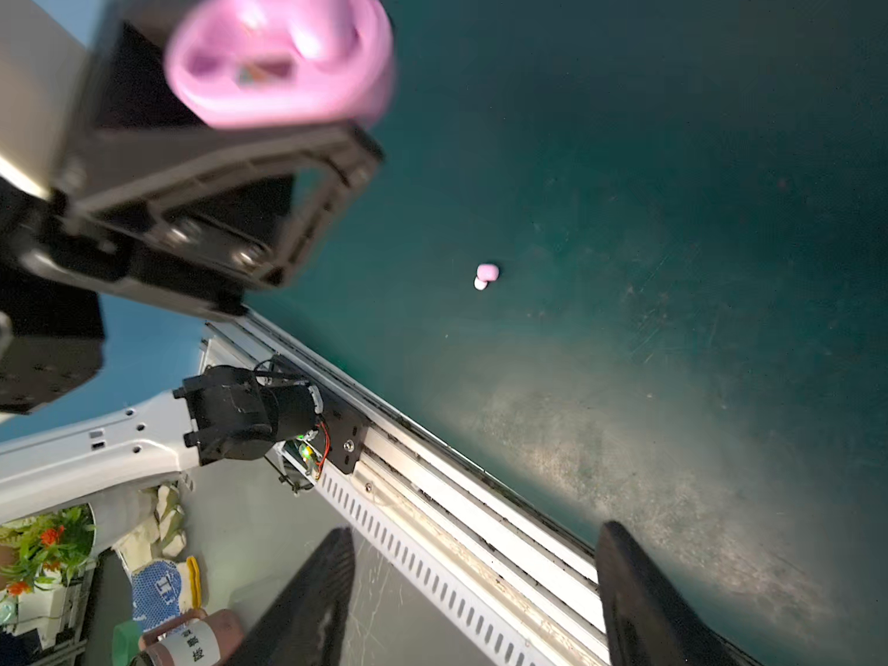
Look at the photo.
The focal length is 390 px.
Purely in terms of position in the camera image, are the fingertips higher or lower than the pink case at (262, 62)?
The fingertips are lower in the camera image.
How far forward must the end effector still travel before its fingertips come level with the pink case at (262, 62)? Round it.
The approach-axis offset between the TCP and the pink case at (262, 62) is 5 cm.
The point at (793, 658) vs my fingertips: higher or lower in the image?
The point at (793, 658) is lower in the image.
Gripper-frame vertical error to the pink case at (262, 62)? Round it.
The up/down move of the end effector in its own frame that lines it up with the pink case at (262, 62) is 10 cm up.
